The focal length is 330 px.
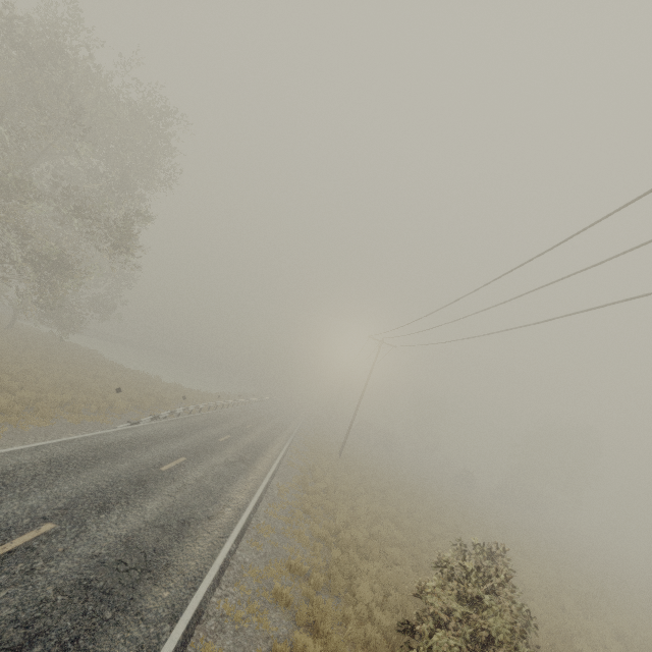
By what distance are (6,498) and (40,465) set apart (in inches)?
88.2

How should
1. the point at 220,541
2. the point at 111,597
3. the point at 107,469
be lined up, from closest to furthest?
the point at 111,597
the point at 220,541
the point at 107,469

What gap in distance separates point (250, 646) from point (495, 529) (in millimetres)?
26691

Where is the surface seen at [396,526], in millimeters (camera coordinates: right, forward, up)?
(3875, 17844, -10957)

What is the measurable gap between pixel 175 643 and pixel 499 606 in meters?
6.43

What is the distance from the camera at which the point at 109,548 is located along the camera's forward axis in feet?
23.8

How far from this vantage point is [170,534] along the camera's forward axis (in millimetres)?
8695

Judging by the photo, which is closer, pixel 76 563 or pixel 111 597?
pixel 111 597

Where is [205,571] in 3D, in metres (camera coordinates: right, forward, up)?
(-2.93, 7.92, -5.95)

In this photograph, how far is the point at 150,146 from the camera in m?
20.0

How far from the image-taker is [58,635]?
5.05 metres

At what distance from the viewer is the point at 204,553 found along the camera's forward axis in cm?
853

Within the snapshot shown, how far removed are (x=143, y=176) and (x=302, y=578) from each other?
22.4 metres

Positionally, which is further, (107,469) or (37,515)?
(107,469)

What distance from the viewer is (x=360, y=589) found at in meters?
9.60

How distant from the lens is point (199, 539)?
9031 mm

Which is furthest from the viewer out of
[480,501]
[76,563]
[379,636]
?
[480,501]

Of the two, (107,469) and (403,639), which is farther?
(107,469)

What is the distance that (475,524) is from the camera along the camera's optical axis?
24.4m

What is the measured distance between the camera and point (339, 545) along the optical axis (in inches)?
472
